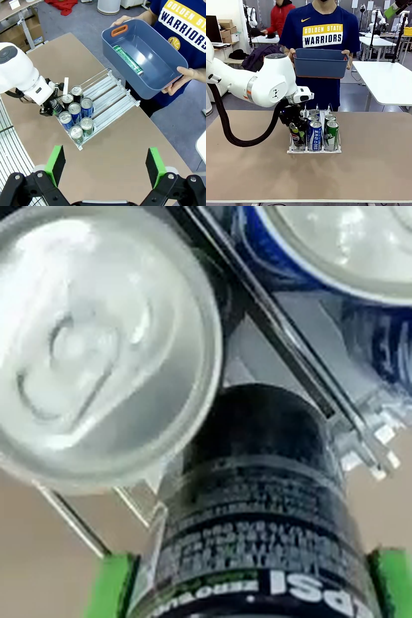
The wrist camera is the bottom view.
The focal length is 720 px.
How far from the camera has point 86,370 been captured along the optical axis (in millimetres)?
129

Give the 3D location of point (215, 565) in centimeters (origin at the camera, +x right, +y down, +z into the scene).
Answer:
(0.1, 2.5, 11.7)

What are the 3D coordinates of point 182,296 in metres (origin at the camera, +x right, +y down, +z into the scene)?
(-0.004, -0.020, 0.125)

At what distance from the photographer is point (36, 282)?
0.126 metres

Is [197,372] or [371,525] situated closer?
[197,372]

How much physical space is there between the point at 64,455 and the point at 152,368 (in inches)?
0.95

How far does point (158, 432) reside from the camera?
13.0cm

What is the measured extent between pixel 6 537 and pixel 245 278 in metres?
0.134

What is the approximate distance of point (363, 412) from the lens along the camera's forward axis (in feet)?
0.819

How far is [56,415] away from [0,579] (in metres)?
0.165

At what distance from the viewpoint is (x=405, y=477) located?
26.1 cm

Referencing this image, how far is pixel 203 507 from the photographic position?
137 mm

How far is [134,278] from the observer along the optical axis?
125 millimetres

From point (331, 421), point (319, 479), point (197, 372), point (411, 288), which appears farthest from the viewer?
point (331, 421)

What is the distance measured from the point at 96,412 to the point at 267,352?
0.411 feet

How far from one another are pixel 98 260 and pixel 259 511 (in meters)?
0.054

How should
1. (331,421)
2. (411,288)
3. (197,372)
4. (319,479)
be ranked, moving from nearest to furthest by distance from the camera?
(411,288) < (197,372) < (319,479) < (331,421)

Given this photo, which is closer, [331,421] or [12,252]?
[12,252]

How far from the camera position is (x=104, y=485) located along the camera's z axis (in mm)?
134

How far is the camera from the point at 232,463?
5.98 inches

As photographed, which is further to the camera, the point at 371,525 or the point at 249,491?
the point at 371,525

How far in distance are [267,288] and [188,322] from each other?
0.393ft

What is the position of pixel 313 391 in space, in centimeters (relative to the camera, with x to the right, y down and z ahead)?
(3.8, -0.7, 24.9)
